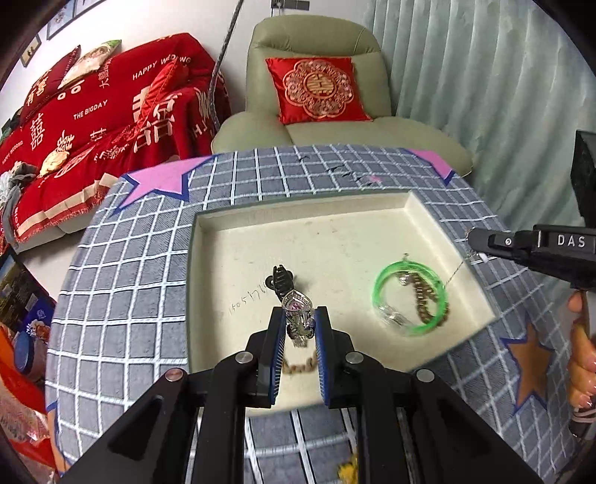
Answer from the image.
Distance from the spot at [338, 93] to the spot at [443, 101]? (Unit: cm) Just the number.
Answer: 52.9
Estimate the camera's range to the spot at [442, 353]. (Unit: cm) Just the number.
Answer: 18.1
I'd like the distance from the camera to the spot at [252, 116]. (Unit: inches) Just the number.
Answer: 27.6
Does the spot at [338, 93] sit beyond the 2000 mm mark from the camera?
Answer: no
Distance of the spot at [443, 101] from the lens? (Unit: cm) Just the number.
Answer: 76.4
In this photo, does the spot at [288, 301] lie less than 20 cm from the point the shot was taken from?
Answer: yes
